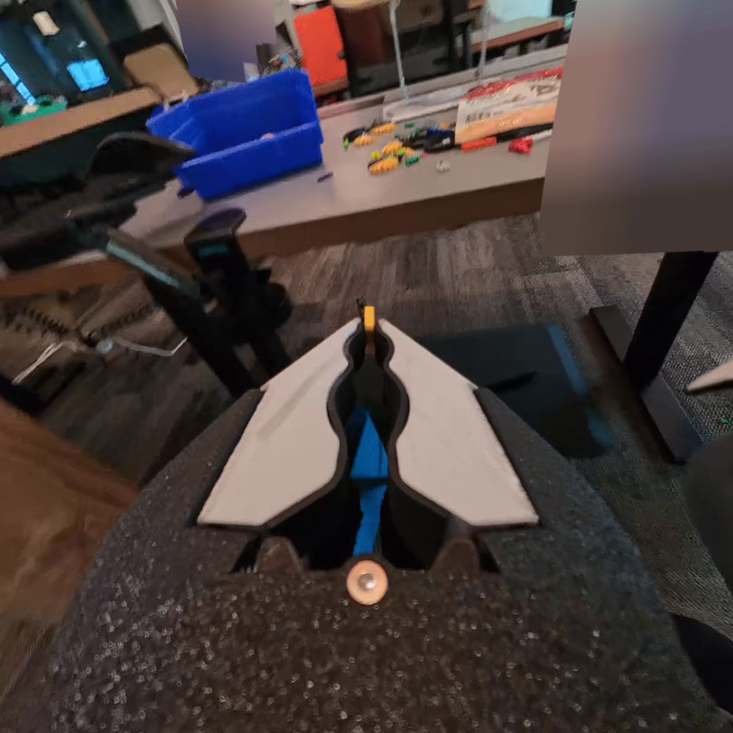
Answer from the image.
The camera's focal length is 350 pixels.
Does the camera see the grey table at [301, 202] at a greater distance than the dark box at [525, 376]? True or false?
Answer: False.
Could you estimate how far the point at [405, 136] is from the camera? Answer in a sentence.
Answer: It's roughly 50.0 cm from the lens.
Find the distance between the point at [424, 691] and the dark box at [525, 376]. Answer in a sentence.
Answer: My estimate is 109.1 cm.
Which would the camera see as farther away: the point at [424, 691] or the point at [118, 212]? Answer in a sentence.
Answer: The point at [118, 212] is further away.
What distance is the point at [238, 575] from the camera at? Answer in a sentence.
Answer: The camera is 5.4 cm from the point at [238, 575].
How much distance separates the camera from the point at [527, 175]? Tell me briefly.
Answer: 31.4 cm or so.
Depth estimate for the point at [539, 12], please. Tell me briefly.
Answer: 469.2 cm from the camera.
Can you tell how far the point at [525, 243] is from the camera? Answer in a sentence.
Answer: It's about 155.4 cm away.
